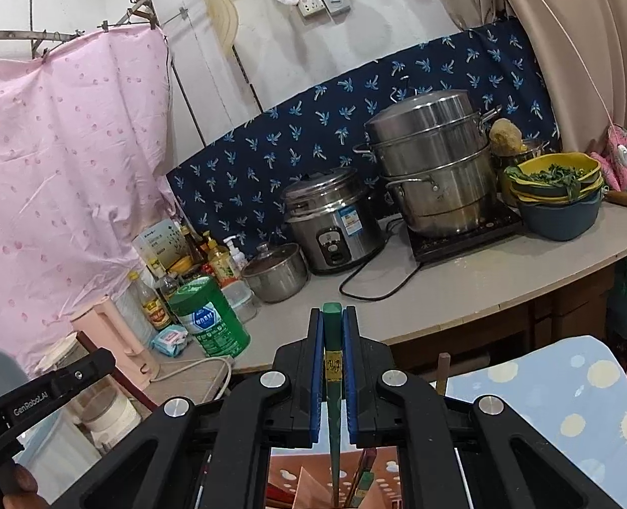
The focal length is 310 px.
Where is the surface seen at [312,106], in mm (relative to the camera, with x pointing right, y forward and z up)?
(-9, 937, 483)

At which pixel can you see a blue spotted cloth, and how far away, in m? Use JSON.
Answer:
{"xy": [578, 406], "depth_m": 0.250}

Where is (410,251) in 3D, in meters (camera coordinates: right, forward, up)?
(0.261, 0.816, 0.008)

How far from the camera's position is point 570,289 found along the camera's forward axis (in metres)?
0.537

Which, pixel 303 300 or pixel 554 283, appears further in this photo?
pixel 303 300

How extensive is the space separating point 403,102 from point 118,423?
937 mm

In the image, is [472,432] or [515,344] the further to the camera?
[515,344]

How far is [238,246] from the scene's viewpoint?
120.8 centimetres

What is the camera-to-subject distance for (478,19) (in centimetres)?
71.9

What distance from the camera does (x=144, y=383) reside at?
0.650 m

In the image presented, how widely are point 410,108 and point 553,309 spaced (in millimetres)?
587

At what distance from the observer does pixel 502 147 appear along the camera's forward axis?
66.5cm

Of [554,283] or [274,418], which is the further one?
[554,283]

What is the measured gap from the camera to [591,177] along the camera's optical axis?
16.52 inches

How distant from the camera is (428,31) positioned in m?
0.848

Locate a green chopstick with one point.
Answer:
(332,321)

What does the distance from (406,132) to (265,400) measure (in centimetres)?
64.2

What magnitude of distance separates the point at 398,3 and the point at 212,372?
1.286m

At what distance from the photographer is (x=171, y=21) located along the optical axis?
0.956 metres
